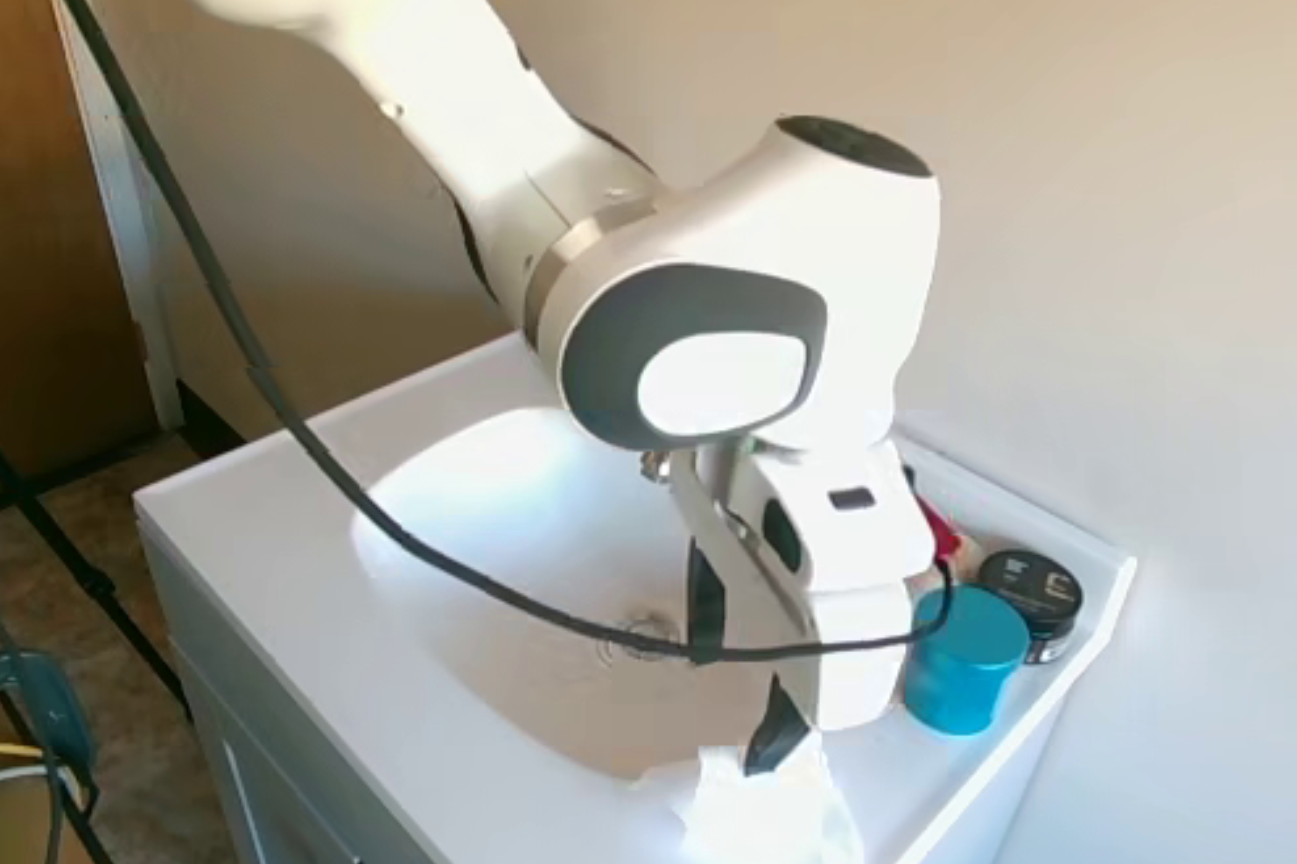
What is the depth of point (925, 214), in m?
0.41
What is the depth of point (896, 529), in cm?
44.6
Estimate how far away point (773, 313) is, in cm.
38.6
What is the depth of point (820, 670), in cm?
45.1
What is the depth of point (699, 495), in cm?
57.5
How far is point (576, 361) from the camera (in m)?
0.39
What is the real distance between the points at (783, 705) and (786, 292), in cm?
23.1
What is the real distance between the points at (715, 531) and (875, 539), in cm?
13.1
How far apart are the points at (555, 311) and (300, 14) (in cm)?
14.1
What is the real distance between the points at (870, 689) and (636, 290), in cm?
22.0
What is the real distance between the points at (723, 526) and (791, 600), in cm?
7.4
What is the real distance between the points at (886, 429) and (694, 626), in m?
0.21
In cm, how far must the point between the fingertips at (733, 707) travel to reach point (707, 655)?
4.0
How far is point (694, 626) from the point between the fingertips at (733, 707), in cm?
5.3
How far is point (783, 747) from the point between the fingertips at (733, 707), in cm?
5.8
